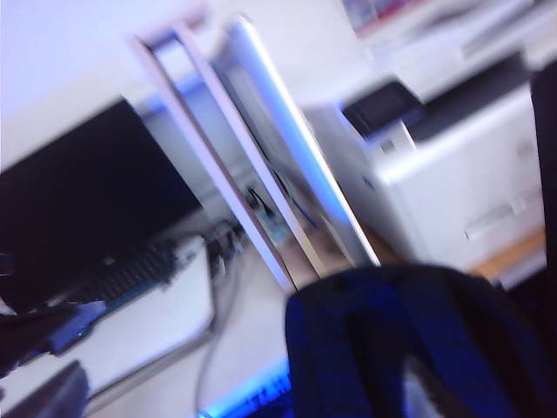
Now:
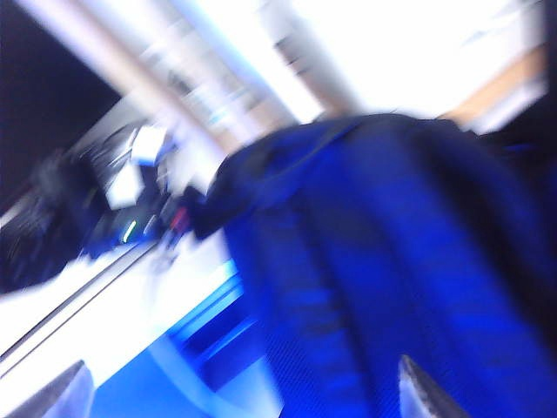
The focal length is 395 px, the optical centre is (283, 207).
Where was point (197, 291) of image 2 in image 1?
[247, 389]
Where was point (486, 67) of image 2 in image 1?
[506, 237]
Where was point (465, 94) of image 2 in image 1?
[489, 255]
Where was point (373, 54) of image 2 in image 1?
[421, 216]
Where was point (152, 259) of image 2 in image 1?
[202, 354]
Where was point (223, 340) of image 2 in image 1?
out of view
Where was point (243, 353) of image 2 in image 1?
out of view
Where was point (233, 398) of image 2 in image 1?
out of view
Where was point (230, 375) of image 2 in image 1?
out of view
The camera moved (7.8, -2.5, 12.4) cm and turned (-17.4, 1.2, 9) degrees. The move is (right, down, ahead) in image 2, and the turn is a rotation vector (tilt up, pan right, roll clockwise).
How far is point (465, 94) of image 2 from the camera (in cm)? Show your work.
Same point in image 1: (489, 255)
Lens distortion: small
Without the rotation = (489, 255) rotated by (17.4, -1.2, -9) degrees = (478, 102)
Shift in x = 478 - 465 = 13 px
Pixels from centre = 478 - 283 = 195 px
Depth = (focal length * move right - pixels from centre * move ahead) / shift = (395 * 7.8 - 195 * 12.4) / 13 = (3081 - 2418) / 13 = 663 / 13 = 51.0 cm
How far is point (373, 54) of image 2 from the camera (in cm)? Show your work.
Same point in image 1: (421, 216)
Lens distortion: small
Without the rotation = (421, 216) rotated by (17.4, -1.2, -9) degrees = (408, 71)
Shift in x = 408 - 373 = 35 px
Pixels from centre = 408 - 283 = 125 px
Depth = (focal length * move right - pixels from centre * move ahead) / shift = (395 * 7.8 - 125 * 12.4) / 35 = (3081 - 1550) / 35 = 1531 / 35 = 43.7 cm
